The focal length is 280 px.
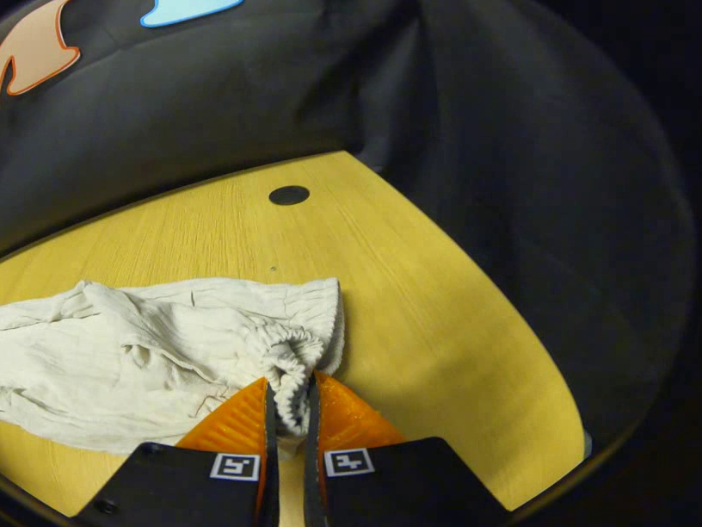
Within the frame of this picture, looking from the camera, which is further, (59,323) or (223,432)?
(59,323)

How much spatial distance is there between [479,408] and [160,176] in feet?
1.83

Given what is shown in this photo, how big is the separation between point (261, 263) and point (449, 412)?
228 millimetres

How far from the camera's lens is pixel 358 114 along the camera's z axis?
454 millimetres

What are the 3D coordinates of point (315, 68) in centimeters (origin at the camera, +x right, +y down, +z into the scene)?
(-3.4, -36.4, 34.7)

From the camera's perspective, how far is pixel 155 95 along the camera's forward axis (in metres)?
0.26

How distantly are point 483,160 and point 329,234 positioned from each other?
405 millimetres

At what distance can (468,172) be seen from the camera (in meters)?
0.51

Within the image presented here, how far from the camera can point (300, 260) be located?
0.890 ft

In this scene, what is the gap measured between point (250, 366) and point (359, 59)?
532mm

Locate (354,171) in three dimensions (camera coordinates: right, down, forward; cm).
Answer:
(1.2, -16.8, 42.8)

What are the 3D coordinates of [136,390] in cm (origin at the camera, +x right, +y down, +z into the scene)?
(-13.6, 10.0, 12.4)

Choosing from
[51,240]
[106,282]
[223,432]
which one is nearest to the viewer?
[223,432]

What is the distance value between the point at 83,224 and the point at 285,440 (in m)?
0.58

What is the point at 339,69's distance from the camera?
0.37 meters

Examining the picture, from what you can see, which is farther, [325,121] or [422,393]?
[325,121]

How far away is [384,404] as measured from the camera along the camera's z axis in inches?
6.45

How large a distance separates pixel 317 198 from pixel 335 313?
228mm

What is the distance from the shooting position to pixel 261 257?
275 mm

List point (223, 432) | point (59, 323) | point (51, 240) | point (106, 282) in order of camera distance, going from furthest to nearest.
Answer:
point (51, 240) → point (106, 282) → point (59, 323) → point (223, 432)

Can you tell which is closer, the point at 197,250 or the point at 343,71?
the point at 197,250

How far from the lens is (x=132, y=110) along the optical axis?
25.9cm

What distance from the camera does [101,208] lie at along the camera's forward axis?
35.0 cm
